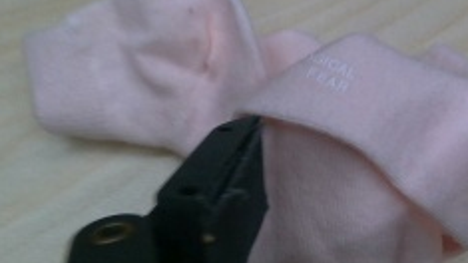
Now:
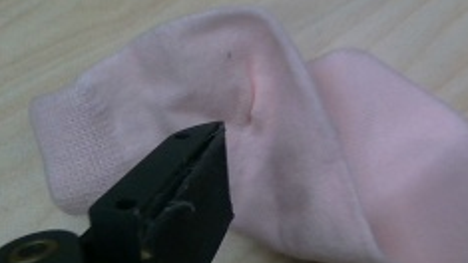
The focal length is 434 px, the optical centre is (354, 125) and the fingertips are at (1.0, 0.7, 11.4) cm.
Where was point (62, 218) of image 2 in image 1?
[41, 134]
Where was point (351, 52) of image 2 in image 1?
[298, 32]
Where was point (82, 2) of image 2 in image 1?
out of view
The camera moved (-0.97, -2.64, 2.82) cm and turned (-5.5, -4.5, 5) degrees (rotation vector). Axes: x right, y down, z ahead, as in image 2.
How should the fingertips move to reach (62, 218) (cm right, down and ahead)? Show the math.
Match in image 1: (41, 134)
Lens distortion: small
Corrected for the turn = (41, 134) rotated by (5.5, 4.5, -5) degrees = (90, 117)
Parallax in y = 117 - 218 = -101 px
Pixels from centre = 117 - 125 = -8 px
Depth = (focal length * move down - pixels from centre * move ahead) / parallax = (434 * (-2.64) - (-8) * 2.82) / (-101) = (-1145.76 - (-22.56)) / (-101) = -1123.2 / (-101) = 11.1 cm
Right of the camera = (x - centre x) * depth / focal length = (62 - 354) * 11.1 / 434 = -7.5 cm
Down from the camera = (y - centre y) * depth / focal length = (218 - 125) * 11.1 / 434 = 2.4 cm
From the fingertips = (right, down, depth) - fingertips = (-7.5, 2.4, 11.1) - (1.0, 0.7, 11.4) = (-8.5, 1.7, -0.3) cm
Is that point where the fingertips would close? no
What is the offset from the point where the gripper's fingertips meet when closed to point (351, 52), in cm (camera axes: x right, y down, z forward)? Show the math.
Match in image 1: (298, 32)
Lens distortion: small
Corrected for the turn = (298, 32) rotated by (5.5, 4.5, -5) degrees = (322, -8)
Parallax in y = -8 - 52 = -60 px
Pixels from centre = -8 - 125 = -133 px
Depth = (focal length * move down - pixels from centre * move ahead) / parallax = (434 * (-2.64) - (-133) * 2.82) / (-60) = (-1145.76 - (-375.06)) / (-60) = -770.7 / (-60) = 12.8 cm
Right of the camera = (x - centre x) * depth / focal length = (351 - 354) * 12.8 / 434 = -0.1 cm
Down from the camera = (y - centre y) * depth / focal length = (52 - 125) * 12.8 / 434 = -2.2 cm
From the fingertips = (right, down, depth) - fingertips = (-0.1, -2.2, 12.8) - (1.0, 0.7, 11.4) = (-1.1, -2.9, 1.4) cm
Is that point where the fingertips would close? no
